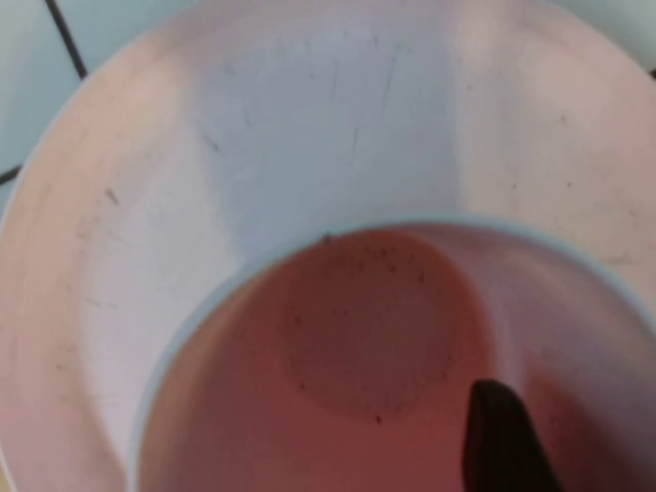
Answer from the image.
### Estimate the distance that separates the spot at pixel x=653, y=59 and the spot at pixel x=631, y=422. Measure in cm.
roughly 11.1 cm

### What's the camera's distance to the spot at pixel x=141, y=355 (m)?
roughly 0.176 m

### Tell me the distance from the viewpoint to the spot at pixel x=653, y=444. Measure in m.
roughly 0.108 m

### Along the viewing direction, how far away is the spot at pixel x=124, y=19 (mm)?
roughly 176 mm

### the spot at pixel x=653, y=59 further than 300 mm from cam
no

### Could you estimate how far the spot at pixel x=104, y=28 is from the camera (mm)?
roughly 177 mm

